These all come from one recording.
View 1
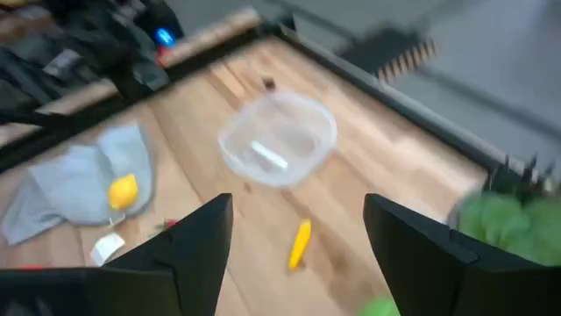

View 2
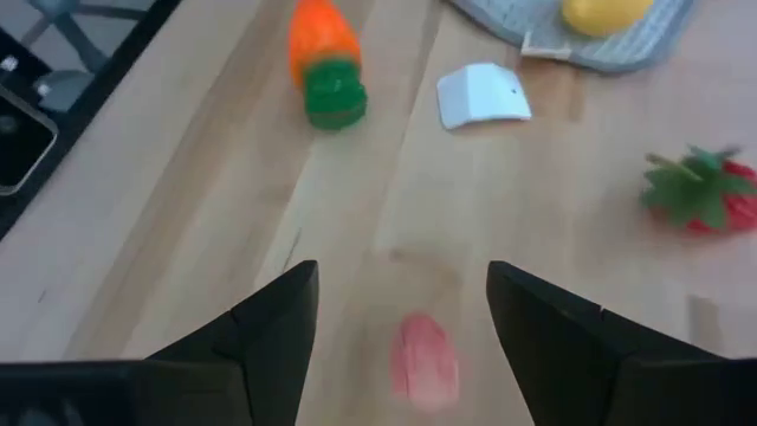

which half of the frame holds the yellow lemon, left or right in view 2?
right
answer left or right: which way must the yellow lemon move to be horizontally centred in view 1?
right
